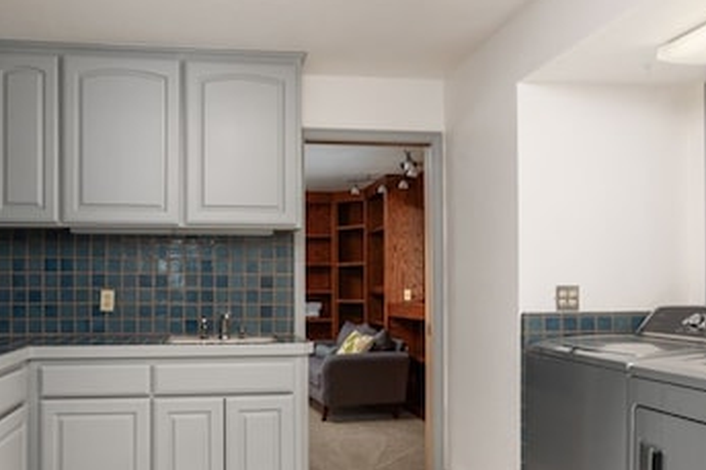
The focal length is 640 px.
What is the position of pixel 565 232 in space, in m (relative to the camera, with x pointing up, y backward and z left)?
(0.00, -2.86, -0.89)

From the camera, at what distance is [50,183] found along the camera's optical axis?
2932mm

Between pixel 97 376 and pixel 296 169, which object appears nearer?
pixel 97 376

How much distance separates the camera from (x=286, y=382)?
2879mm

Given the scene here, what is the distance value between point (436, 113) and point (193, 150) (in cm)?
145

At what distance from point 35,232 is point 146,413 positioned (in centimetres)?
123

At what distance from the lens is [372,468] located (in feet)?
13.0

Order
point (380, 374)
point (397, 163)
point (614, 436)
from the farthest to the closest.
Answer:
1. point (397, 163)
2. point (380, 374)
3. point (614, 436)

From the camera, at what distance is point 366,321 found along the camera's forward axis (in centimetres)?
760

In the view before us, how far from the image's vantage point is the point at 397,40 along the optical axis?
10.5ft

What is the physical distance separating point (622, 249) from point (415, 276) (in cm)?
360

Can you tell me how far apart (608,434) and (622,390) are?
174mm

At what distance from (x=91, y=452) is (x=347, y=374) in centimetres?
286

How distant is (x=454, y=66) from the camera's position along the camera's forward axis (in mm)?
3630

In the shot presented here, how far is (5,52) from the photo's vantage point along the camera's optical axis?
116 inches

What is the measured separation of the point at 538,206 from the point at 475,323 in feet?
2.41

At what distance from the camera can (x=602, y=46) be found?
2521 millimetres

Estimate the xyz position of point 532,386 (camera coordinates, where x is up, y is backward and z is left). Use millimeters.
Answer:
(-636, -2694, -732)

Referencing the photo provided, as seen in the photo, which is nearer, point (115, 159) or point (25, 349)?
point (25, 349)

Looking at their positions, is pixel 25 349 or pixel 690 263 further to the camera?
pixel 690 263

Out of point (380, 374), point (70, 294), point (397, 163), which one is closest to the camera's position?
point (70, 294)

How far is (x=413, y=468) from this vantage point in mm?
4020

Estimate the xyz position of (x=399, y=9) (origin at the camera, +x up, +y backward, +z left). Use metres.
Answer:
(0.95, -2.84, -0.18)
